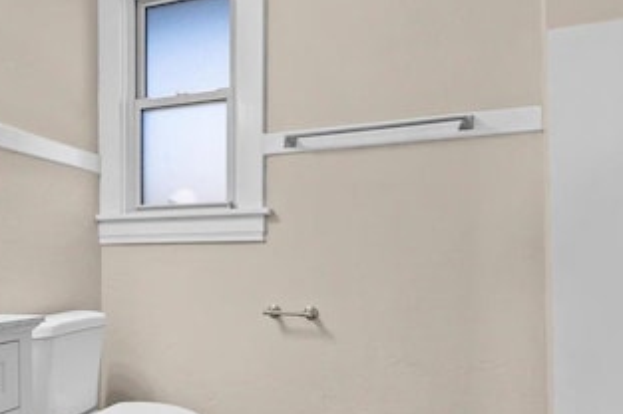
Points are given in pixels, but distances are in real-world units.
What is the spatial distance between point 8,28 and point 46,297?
39.4 inches

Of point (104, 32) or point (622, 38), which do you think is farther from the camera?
point (104, 32)

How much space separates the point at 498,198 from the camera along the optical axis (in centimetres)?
196

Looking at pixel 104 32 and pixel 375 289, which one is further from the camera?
pixel 104 32

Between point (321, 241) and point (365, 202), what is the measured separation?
226mm

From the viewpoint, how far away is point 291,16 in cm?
223

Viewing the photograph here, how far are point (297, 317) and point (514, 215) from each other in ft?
2.84

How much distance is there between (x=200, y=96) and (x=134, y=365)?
1.21m

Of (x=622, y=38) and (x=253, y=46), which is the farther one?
(x=253, y=46)

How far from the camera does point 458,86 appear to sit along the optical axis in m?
2.03

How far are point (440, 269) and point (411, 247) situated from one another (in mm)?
131

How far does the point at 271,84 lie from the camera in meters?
2.22

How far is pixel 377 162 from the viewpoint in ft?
6.82

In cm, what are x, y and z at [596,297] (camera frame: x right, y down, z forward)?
(87, 29, 174)

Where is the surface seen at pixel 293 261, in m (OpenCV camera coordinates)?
(-0.08, 0.23, 2.12)

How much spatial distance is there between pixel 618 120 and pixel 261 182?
121 cm

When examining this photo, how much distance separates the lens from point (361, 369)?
202 centimetres

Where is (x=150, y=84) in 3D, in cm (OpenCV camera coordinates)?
(-75, -55, 245)

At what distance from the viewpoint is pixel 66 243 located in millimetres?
2117

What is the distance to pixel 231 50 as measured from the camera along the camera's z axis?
233cm

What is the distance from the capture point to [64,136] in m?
2.15
